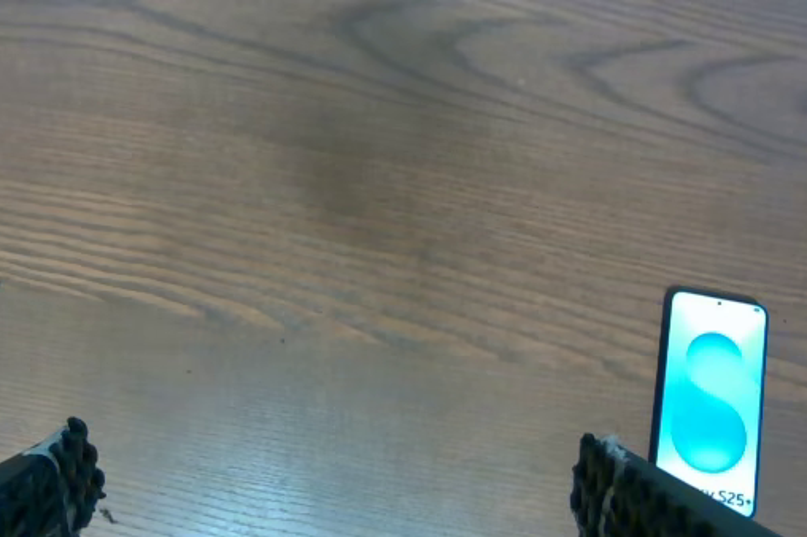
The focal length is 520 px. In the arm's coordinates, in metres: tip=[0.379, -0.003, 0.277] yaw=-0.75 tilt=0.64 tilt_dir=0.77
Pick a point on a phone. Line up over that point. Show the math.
Phone: pixel (710, 367)
Where the gripper would land: (319, 402)
Gap right in the image ≈ 0.289 m
Gap up in the image ≈ 0.029 m
Image right, in the arm's axes = (cos(yaw), sin(yaw)) = (cos(-0.75), sin(-0.75)) = (0.732, -0.682)
Image up, in the arm's axes = (-sin(yaw), cos(yaw)) = (0.682, 0.732)
Move = gap right · image right + gap up · image up = 0.289 · (0.732, -0.682) + 0.029 · (0.682, 0.732) = (0.231, -0.176) m
Target = tip + move = (0.379, -0.003) + (0.231, -0.176) = (0.610, -0.179) m
Length of the move = √(0.231² + (-0.176)²) = 0.290 m
Lined up already (within 0.02 m)? 0.290 ≥ 0.02, so no
